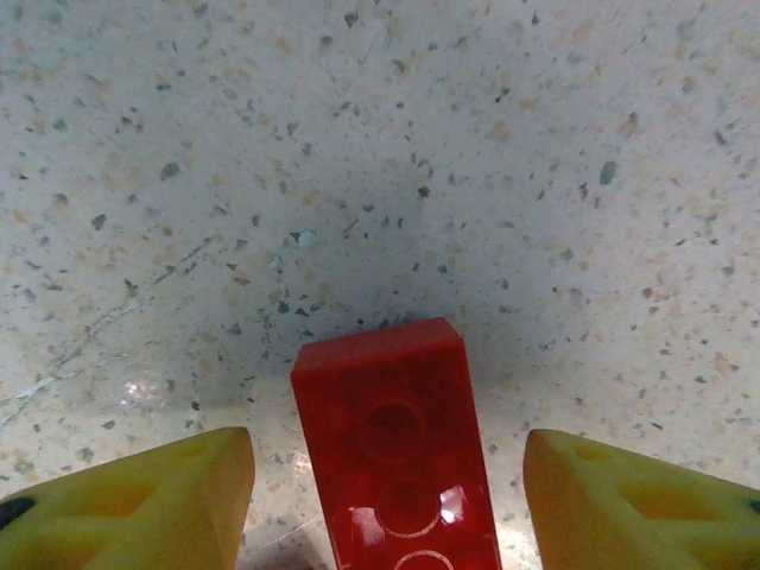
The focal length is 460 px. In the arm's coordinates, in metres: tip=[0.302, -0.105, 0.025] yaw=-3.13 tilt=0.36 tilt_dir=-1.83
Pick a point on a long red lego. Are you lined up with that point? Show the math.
Long red lego: pixel (384, 397)
Going straight down, the gripper lands at: (386, 454)
Error right in the image ~ -0.001 m
Error up in the image ~ 0.014 m
Image right, in the arm's axes = (cos(yaw), sin(yaw)) = (cos(-3.13), sin(-3.13)) = (-1.000, -0.012)
Image up, in the arm's axes = (-sin(yaw), cos(yaw)) = (0.012, -1.000)
Move = error right * image right + error up * image up = -0.001 * (-1.000, -0.012) + 0.014 * (0.012, -1.000) = (0.001, -0.014) m
New position = tip + move = (0.302, -0.105) + (0.001, -0.014) = (0.303, -0.119) m
Distance to move = sqrt(0.001**2 + (-0.014)**2) = 0.014 m
Lined up (within 0.02 m)? 0.014 < 0.02, so yes
